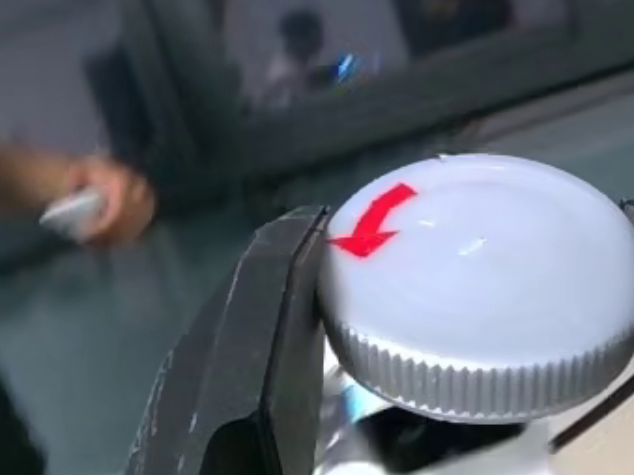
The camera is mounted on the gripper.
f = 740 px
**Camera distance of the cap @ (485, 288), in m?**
The depth is 0.118 m.

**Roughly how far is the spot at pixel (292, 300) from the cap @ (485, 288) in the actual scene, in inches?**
~1.2 in

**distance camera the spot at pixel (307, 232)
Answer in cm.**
It's roughly 12.7 cm from the lens.

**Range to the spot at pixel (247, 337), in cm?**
Maybe 10.3 cm.

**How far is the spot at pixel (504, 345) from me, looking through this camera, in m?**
I'd estimate 0.110 m.

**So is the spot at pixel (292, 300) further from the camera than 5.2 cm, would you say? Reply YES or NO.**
YES

